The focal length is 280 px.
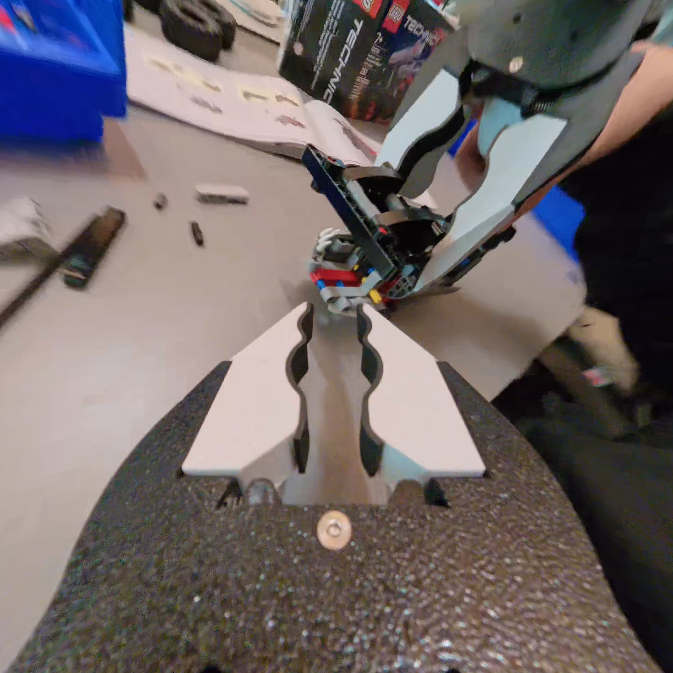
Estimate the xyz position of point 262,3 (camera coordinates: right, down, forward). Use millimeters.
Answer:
(-122, -550, 467)

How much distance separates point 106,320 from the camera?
0.440 feet

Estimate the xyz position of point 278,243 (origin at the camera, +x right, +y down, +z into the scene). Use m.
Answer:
(-0.045, -0.072, 0.218)

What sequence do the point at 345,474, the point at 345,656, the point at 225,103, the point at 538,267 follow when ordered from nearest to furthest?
the point at 345,656
the point at 345,474
the point at 225,103
the point at 538,267

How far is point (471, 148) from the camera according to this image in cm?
19.0

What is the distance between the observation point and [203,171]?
0.22m

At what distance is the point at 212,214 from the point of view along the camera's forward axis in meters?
0.20

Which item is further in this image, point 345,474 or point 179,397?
point 345,474

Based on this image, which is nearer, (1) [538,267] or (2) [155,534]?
(2) [155,534]

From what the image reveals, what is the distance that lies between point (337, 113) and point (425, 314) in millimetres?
297

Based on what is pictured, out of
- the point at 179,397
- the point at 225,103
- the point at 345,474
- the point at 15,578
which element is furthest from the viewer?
the point at 225,103

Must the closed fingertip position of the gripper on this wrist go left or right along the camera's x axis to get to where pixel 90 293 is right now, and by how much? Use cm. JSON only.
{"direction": "left", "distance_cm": 11.9}

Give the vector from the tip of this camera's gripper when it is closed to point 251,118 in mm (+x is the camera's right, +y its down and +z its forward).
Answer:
(-83, -198, 123)

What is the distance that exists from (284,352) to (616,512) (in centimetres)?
23.5

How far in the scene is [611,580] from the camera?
0.15m

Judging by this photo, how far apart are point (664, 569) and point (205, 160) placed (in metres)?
0.39

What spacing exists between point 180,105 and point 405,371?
29.6cm

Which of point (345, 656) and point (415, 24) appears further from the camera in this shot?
point (415, 24)

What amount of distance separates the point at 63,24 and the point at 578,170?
357 mm

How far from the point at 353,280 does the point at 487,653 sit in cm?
16.1

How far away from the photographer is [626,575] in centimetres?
15.3

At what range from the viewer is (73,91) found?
146mm

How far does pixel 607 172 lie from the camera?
20.3 centimetres

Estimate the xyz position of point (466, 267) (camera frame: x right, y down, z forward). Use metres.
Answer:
(0.092, -0.049, 0.200)

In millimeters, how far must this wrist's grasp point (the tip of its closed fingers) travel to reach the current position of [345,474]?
90

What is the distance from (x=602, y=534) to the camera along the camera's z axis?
6.81 inches

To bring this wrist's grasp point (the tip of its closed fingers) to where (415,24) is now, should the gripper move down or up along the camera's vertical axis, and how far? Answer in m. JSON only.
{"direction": "up", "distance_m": 0.384}
